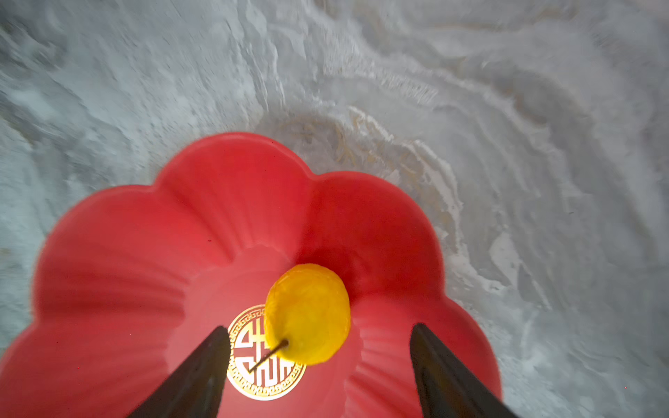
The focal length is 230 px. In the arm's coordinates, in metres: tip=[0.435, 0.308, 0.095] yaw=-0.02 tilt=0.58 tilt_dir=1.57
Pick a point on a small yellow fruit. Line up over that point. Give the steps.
Small yellow fruit: pixel (307, 307)
Going straight down, the gripper lands at: (316, 317)
Error right in the image ~ -0.005 m
Error up in the image ~ 0.004 m
Image right, in the arm's axes = (cos(yaw), sin(yaw)) = (cos(-0.02), sin(-0.02)) = (1.000, -0.020)
Image up, in the arm's axes = (-sin(yaw), cos(yaw)) = (0.020, 1.000)
Move = error right * image right + error up * image up = -0.005 * (1.000, -0.020) + 0.004 * (0.020, 1.000) = (-0.005, 0.004) m
New position = tip + move = (0.435, 0.308) + (-0.005, 0.004) = (0.430, 0.312) m
Length of the move = sqrt((-0.005)**2 + 0.004**2) = 0.006 m
Lined up before moving (within 0.02 m)? 0.006 < 0.02, so yes
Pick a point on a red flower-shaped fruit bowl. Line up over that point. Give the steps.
Red flower-shaped fruit bowl: pixel (163, 260)
Going straight down, the gripper lands at: (316, 317)
Error right in the image ~ -0.101 m
Error up in the image ~ 0.023 m
Image right, in the arm's axes = (cos(yaw), sin(yaw)) = (cos(-0.02), sin(-0.02)) = (1.000, -0.020)
Image up, in the arm's axes = (-sin(yaw), cos(yaw)) = (0.020, 1.000)
Move = error right * image right + error up * image up = -0.101 * (1.000, -0.020) + 0.023 * (0.020, 1.000) = (-0.101, 0.025) m
New position = tip + move = (0.435, 0.308) + (-0.101, 0.025) = (0.334, 0.333) m
Length of the move = sqrt((-0.101)**2 + 0.025**2) = 0.104 m
Lined up before moving (within 0.02 m)? 0.104 >= 0.02, so no
